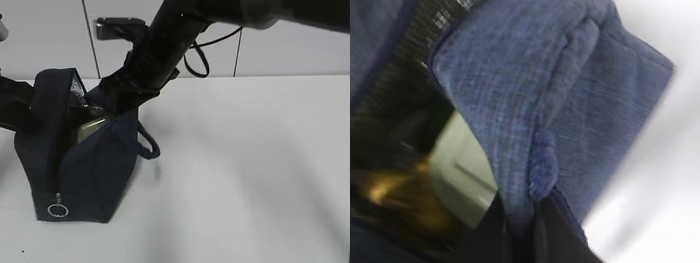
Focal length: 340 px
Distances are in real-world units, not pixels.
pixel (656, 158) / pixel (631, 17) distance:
0.122 m
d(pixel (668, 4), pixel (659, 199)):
0.160 m
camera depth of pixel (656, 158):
0.276 m
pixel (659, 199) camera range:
0.272 m
